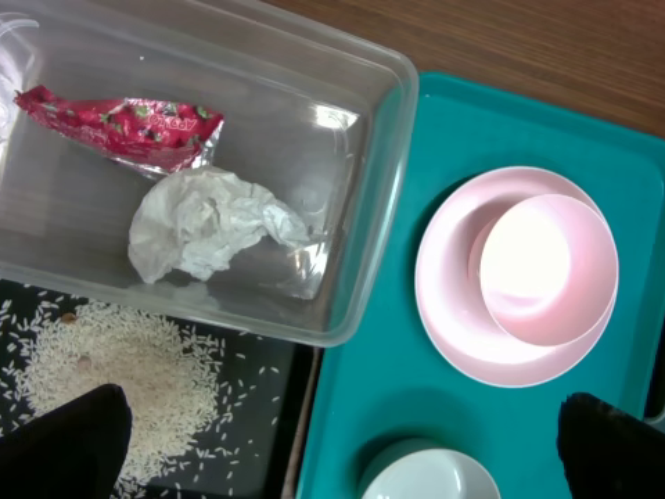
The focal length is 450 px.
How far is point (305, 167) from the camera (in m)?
0.37
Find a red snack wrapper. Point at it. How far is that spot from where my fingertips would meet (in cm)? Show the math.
Where the fingertips would meet: at (342, 410), depth: about 9.5 cm
Red snack wrapper: at (153, 133), depth: about 32.6 cm
Forward = object depth - fingertip depth = 32.6 - 9.5 = 23.1 cm
Right of the fingertips: about -14.0 cm
Down from the fingertips: about -11.9 cm
Distance = sqrt(forward^2 + right^2 + down^2) = sqrt(23.1^2 + (-14.0)^2 + (-11.9)^2) = 29.5 cm
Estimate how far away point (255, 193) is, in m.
0.33
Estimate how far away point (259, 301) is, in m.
0.35
